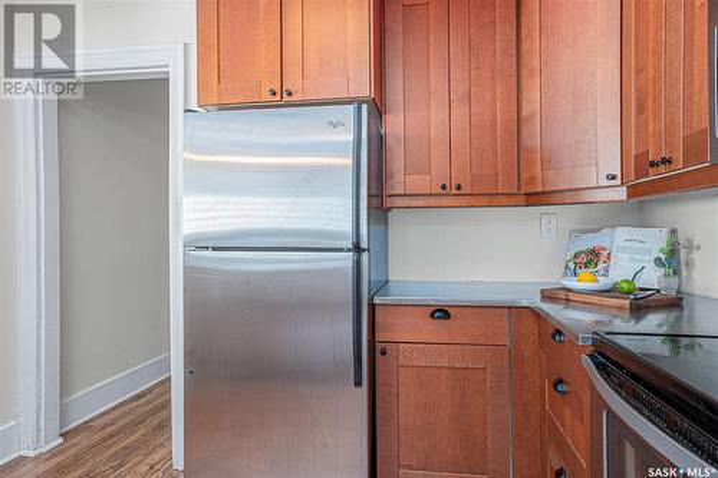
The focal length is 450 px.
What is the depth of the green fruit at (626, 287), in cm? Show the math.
Opposite edges: (616, 286), (637, 286)
Physical size ~ 8.3 cm
Size in pixels = 637 - 616 = 21 px
Distance = focal length * physical size / size in pixels = 450 * 8.3 / 21 = 177.9 cm
